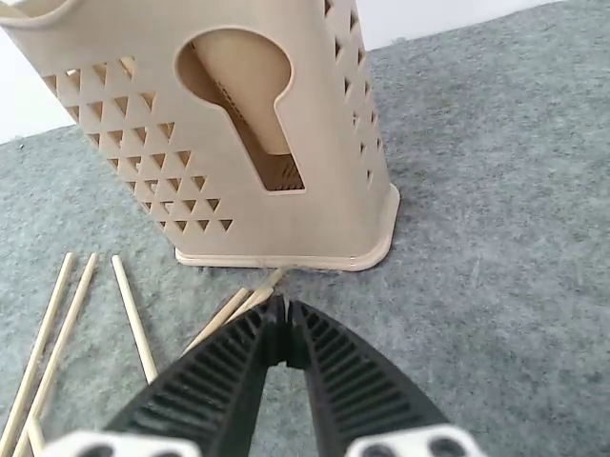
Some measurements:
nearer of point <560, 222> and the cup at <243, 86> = cup at <243, 86>
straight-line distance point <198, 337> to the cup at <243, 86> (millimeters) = 140
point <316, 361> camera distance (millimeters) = 101
